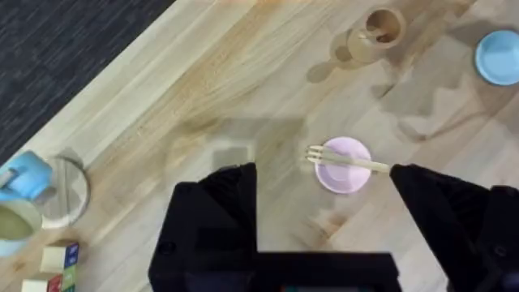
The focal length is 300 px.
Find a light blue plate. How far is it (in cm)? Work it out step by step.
Location: (498, 47)
Opposite edges: (497, 31), (497, 83)
Apparent size = 83 - 31 = 52 px
Real size ≈ 7.6 cm
Depth = focal length * real size / apparent size = 300 * 7.6 / 52 = 43.8 cm
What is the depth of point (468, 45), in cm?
43.3
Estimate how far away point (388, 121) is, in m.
0.429
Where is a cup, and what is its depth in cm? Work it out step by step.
Location: (20, 216)
Opposite edges: (21, 199), (21, 247)
Apparent size = 247 - 199 = 48 px
Real size ≈ 5.2 cm
Depth = focal length * real size / apparent size = 300 * 5.2 / 48 = 32.5 cm
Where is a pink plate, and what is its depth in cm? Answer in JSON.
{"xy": [343, 178], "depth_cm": 42.1}
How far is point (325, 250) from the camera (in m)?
0.422
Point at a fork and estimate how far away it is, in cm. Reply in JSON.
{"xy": [321, 155], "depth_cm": 41.0}
